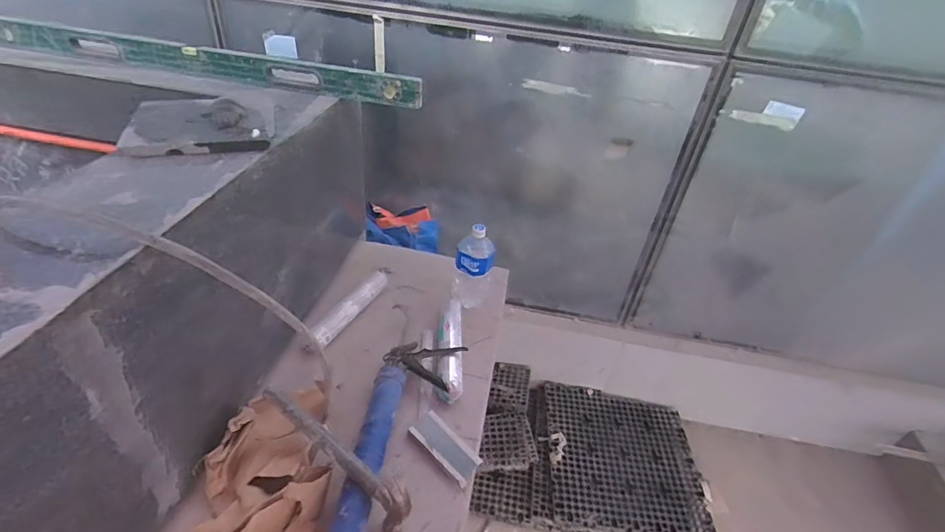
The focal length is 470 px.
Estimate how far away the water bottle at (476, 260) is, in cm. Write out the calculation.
Endpoints: (480, 223), (466, 308)
True size: about 20.2 cm
Size in the image = sqrt((480 - 466)^2 + (308 - 223)^2) = 86 px
Distance from the camera = focal length * true size / size in the image = 470 * 20.2 / 86 = 110.4 cm
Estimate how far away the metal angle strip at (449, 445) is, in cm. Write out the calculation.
Endpoints: (419, 417), (473, 476)
True size: about 14.4 cm
Size in the image = sqrt((473 - 419)^2 + (476 - 417)^2) = 80 px
Distance from the camera = focal length * true size / size in the image = 470 * 14.4 / 80 = 84.6 cm
